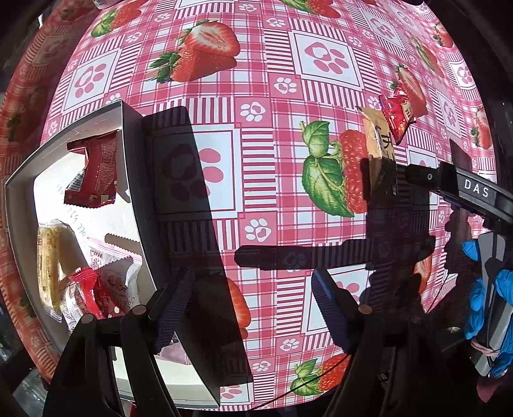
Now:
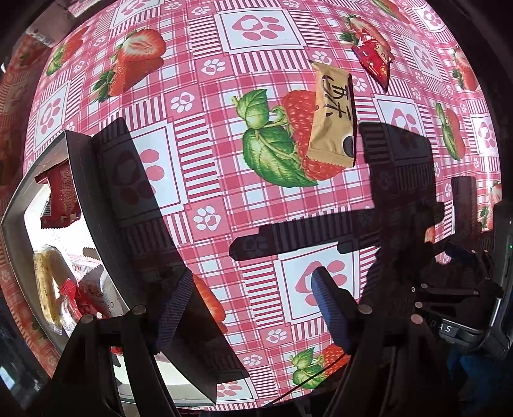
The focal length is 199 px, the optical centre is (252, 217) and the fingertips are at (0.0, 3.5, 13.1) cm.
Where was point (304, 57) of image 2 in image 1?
[361, 99]
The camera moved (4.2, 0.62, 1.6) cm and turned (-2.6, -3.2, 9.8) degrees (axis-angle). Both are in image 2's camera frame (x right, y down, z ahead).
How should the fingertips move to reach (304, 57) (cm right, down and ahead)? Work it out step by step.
Same point in image 1: (361, 99)
Lens distortion: too large to triangulate
Depth ≈ 11.2 cm
Right of the camera ≈ 4.0 cm
Down from the camera ≈ -12.4 cm
Offset = (right, down, depth) − fingertips = (4.0, -12.4, 11.2) − (0.0, 3.5, 13.1) = (4.0, -15.9, -1.9) cm
Between the fingers? no
